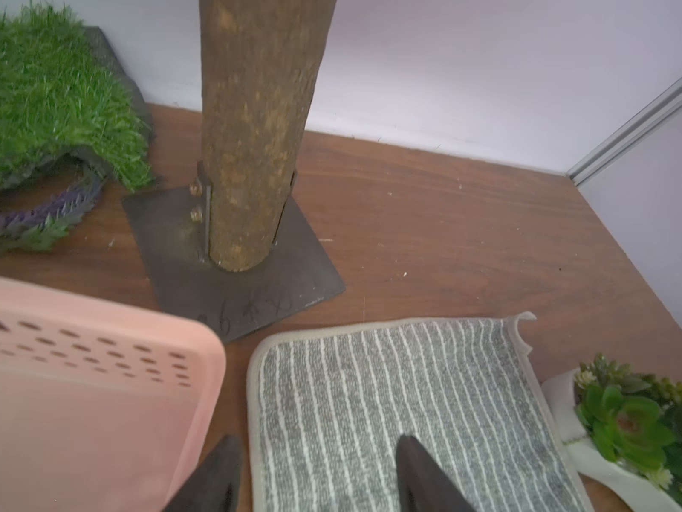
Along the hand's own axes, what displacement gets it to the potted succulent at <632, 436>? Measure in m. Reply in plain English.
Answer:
The fingertips will meet the potted succulent at <632, 436> after a gripper-frame move of 0.236 metres to the right, 0.112 metres down and 0.074 metres forward.
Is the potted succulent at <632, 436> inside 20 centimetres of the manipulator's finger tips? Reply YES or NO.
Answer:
NO
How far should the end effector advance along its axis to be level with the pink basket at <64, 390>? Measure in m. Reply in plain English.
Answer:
Projected onto the approach axis, the distance from the fingertips to the pink basket at <64, 390> comes to 0.058 metres.
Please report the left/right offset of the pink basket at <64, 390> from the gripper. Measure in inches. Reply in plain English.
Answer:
Centering the tool tip on the pink basket at <64, 390> calls for a sideways translation of 5.9 inches to the left.
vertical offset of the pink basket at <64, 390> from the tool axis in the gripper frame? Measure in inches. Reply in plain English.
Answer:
The up/down offset of the pink basket at <64, 390> from the tool axis, in the gripper frame, is 1.9 inches down.
